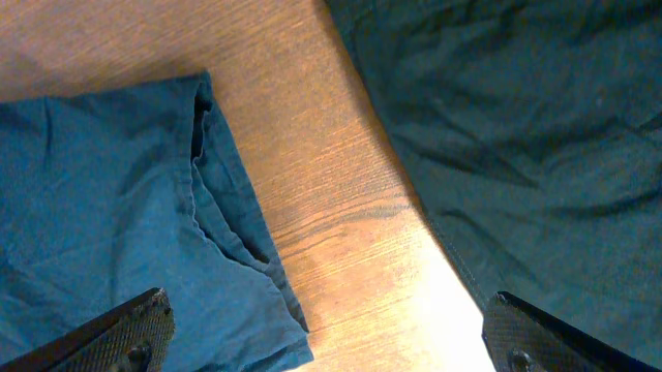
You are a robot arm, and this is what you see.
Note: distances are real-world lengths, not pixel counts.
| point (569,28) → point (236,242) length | 29.9 centimetres |
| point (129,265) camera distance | 27.6 centimetres |
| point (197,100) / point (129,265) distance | 14.7 centimetres |
